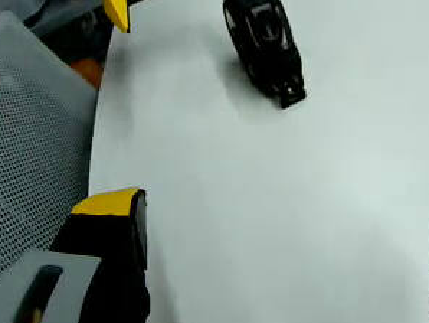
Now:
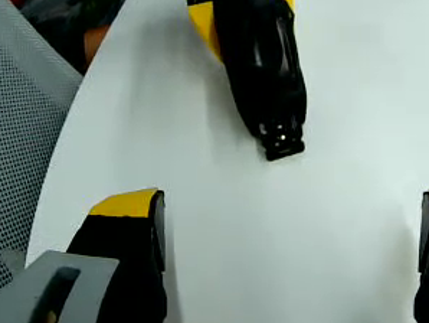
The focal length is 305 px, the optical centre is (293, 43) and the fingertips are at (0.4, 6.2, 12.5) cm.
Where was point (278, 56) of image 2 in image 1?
[280, 33]
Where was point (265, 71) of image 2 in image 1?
[274, 43]
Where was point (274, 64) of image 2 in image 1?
[278, 38]
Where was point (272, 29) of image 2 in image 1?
[274, 14]
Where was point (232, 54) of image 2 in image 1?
[248, 37]
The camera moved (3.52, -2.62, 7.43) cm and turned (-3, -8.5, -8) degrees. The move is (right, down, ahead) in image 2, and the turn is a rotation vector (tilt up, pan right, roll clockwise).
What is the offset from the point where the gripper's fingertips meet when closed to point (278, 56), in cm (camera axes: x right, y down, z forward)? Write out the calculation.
In image 1: (280, 33)
Lens distortion: small
Without the rotation = (280, 33) rotated by (3, 8.5, 8) degrees = (328, 18)
Disparity in x = 328 - 278 = 50 px
Pixels from centre = 328 - 293 = 35 px
Depth = (focal length × move right - pixels from centre × move ahead) / disparity = (305 × 3.52 - 35 × 7.43) / 50 = (1073.6 - 260.05) / 50 = 813.55 / 50 = 16.3 cm
Right of the camera = (x - centre x) × depth / focal length = (278 - 293) × 16.3 / 305 = -0.8 cm
Down from the camera = (y - centre y) × depth / focal length = (56 - 43) × 16.3 / 305 = 0.7 cm
Offset = (right, down, depth) - fingertips = (-0.8, 0.7, 16.3) - (0.4, 6.2, 12.5) = (-1.2, -5.5, 3.8) cm
Would closing now pinch that exact spot? no
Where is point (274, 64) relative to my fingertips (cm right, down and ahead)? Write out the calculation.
In image 1: (278, 38)
Lens distortion: small
Without the rotation = (278, 38) rotated by (3, 8.5, 8) degrees = (325, 23)
Disparity in x = 325 - 274 = 51 px
Pixels from centre = 325 - 293 = 32 px
Depth = (focal length × move right - pixels from centre × move ahead) / disparity = (305 × 3.52 - 32 × 7.43) / 51 = (1073.6 - 237.76) / 51 = 835.84 / 51 = 16.4 cm
Right of the camera = (x - centre x) × depth / focal length = (274 - 293) × 16.4 / 305 = -1.0 cm
Down from the camera = (y - centre y) × depth / focal length = (64 - 43) × 16.4 / 305 = 1.1 cm
Offset = (right, down, depth) - fingertips = (-1.0, 1.1, 16.4) - (0.4, 6.2, 12.5) = (-1.4, -5.1, 3.9) cm
Would closing now pinch that exact spot? no
